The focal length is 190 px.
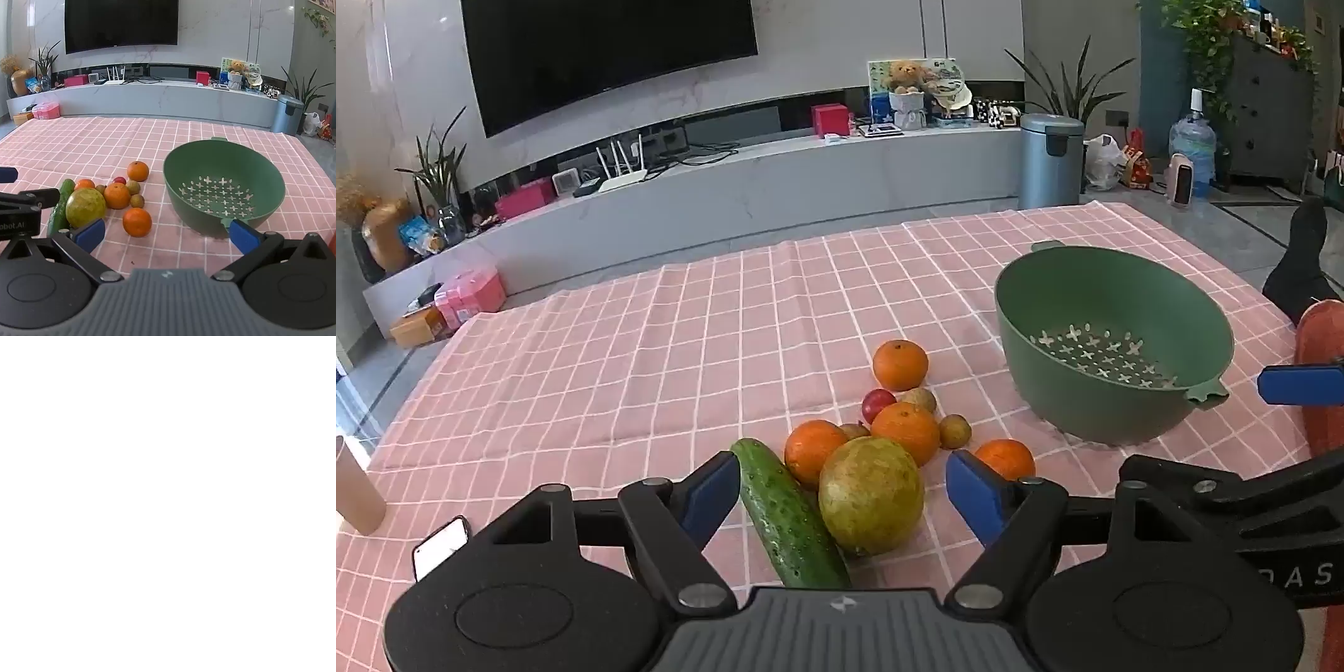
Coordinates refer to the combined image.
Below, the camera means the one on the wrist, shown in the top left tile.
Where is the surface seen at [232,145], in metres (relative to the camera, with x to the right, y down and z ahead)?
(0.123, -0.044, 0.352)

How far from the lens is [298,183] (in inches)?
15.12

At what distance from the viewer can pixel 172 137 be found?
1.764ft

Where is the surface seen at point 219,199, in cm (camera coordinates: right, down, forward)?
(9.4, 5.7, 34.3)

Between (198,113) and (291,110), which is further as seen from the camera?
(198,113)

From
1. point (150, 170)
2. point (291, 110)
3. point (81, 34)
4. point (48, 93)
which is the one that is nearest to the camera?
point (150, 170)

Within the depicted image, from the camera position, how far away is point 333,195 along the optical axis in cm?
34.5

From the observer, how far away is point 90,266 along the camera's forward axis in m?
0.06

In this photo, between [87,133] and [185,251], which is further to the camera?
[87,133]

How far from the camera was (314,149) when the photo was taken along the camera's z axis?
1.42 m

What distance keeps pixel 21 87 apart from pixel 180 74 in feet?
6.37

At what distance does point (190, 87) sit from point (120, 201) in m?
1.54

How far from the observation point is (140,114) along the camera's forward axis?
5.925ft

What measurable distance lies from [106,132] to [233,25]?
170.8 centimetres

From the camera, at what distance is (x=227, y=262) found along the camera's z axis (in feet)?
0.79

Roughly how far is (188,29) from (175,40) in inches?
7.61

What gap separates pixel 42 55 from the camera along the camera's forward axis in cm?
168.9
